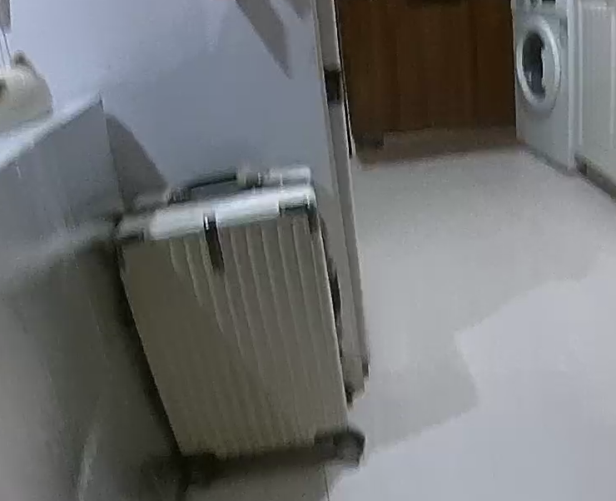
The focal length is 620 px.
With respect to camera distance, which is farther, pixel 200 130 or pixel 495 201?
pixel 495 201

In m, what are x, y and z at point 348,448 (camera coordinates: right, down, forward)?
(0.074, 0.383, 1.158)

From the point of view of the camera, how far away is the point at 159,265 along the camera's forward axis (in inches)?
39.07

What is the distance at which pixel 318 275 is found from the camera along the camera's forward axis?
1018 mm

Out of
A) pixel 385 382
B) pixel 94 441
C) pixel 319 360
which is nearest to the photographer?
pixel 94 441

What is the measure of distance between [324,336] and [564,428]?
53.8 cm

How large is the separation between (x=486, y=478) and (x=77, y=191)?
87.0 centimetres

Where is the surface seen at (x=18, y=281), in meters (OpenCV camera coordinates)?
(-0.330, 0.022, 0.652)

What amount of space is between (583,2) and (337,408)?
188.1cm

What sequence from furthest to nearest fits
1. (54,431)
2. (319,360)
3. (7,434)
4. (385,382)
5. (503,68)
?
(503,68)
(385,382)
(319,360)
(54,431)
(7,434)

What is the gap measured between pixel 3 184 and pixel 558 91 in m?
2.371

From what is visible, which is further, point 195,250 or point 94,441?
point 195,250

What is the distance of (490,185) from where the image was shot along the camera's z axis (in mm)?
2527

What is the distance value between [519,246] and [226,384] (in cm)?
121.7

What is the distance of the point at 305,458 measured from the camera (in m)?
1.196

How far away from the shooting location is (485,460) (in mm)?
1107

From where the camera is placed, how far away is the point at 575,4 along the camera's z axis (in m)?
2.175

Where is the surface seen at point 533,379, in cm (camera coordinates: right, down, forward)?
(50.5, 28.5, 130.9)

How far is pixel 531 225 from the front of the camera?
6.874 feet

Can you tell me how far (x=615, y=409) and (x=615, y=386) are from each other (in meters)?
0.083

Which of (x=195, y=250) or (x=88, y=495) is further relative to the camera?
(x=195, y=250)

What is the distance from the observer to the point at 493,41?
304.0 cm

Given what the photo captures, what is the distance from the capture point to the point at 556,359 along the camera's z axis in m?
1.357
